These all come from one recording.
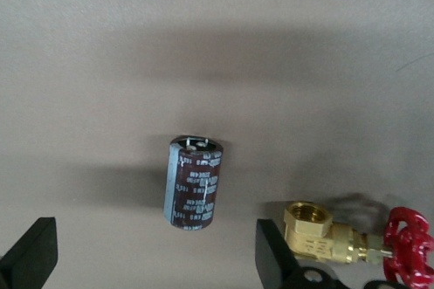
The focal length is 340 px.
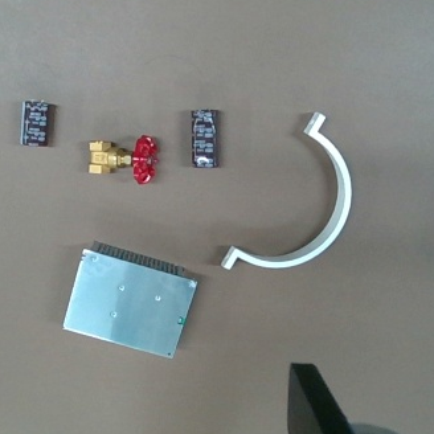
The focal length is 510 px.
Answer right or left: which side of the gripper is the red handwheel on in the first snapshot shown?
right
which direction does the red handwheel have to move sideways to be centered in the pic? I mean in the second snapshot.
right
